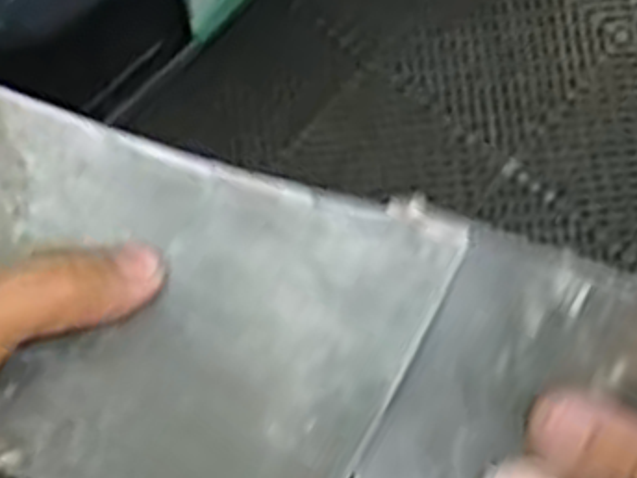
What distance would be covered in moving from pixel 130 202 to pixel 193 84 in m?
1.15

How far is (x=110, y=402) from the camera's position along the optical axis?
15.20 inches

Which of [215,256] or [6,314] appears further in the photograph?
[215,256]

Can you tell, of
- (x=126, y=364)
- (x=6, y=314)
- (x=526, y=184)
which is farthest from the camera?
(x=526, y=184)

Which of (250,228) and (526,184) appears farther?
(526,184)

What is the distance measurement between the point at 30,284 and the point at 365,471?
107 mm

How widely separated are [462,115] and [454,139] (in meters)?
0.03

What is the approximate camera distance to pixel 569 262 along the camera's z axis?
38.0 cm

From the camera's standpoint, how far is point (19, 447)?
38.4 centimetres

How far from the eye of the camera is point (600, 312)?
1.243ft

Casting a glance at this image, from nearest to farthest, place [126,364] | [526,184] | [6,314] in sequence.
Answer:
[6,314], [126,364], [526,184]

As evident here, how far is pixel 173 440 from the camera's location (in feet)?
1.27

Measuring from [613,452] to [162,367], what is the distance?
12.5cm

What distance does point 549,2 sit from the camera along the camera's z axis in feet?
5.28

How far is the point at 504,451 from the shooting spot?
1.268 ft

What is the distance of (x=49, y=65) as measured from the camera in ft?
3.78

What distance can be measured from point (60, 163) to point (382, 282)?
0.10 meters

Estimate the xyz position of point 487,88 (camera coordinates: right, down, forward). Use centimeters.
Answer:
(19.4, -17.3, 160.1)

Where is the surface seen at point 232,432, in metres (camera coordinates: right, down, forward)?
(-0.024, 0.053, 0.387)

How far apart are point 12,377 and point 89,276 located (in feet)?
0.12

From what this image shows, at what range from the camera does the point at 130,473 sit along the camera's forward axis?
38.5cm

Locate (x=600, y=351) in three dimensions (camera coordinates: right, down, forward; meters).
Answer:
(0.077, 0.030, 0.379)
